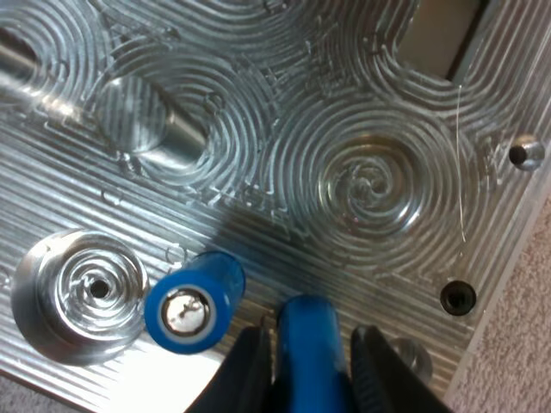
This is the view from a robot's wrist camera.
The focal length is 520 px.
**How far back from the lens is the empty pocket at pixel (78, 292)? Round it. Tell me briefly.**
About 6 inches.

**Depth of pixel (527, 246) from the viewer? Round it. Tell me briefly.**
Maybe 8 inches.

**Taking pixel (183, 342) as the reference, how far behind it is pixel (308, 254) in depth? Round it. Tell me briefly.**
Looks like 2 inches.

**What distance is pixel (332, 177) from the camera at? Round it. Tell me briefly.**
That's 6 inches.

**For this image, determine the depth of pixel (465, 15). Round it. Tell me briefly.**
Close to 6 inches.

**What's the depth to pixel (461, 159)? Round it. Tell me briefly.**
Approximately 6 inches.

